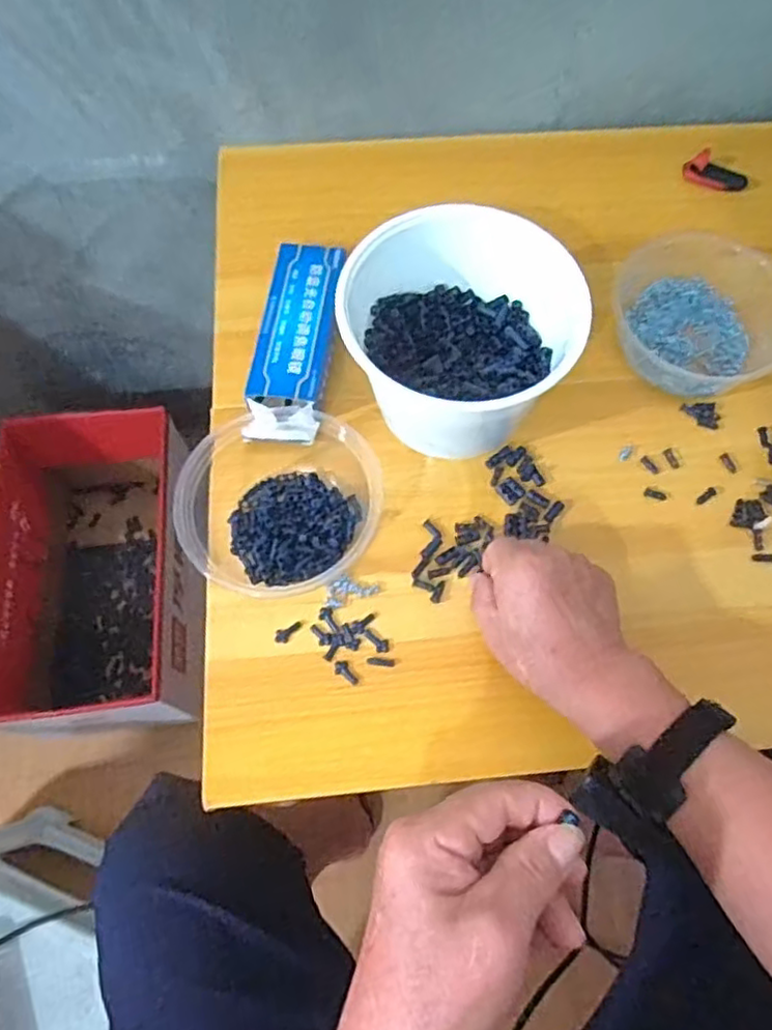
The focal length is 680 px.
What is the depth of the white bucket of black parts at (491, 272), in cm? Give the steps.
Edges: (335, 321), (592, 321)
Real size ≈ 18.9 cm
Size in the image = 592 − 335 = 257 px
Depth = focal length × real size / size in the image = 680 × 18.9 / 257 = 50.0 cm
